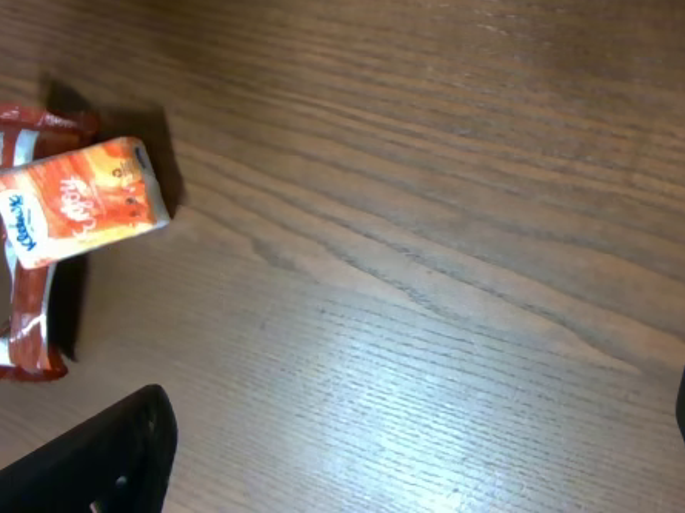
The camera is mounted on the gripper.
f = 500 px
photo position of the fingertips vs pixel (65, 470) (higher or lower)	higher
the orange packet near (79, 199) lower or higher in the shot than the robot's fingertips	higher
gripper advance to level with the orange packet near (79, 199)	17 cm
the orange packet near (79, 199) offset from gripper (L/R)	left by 17 cm
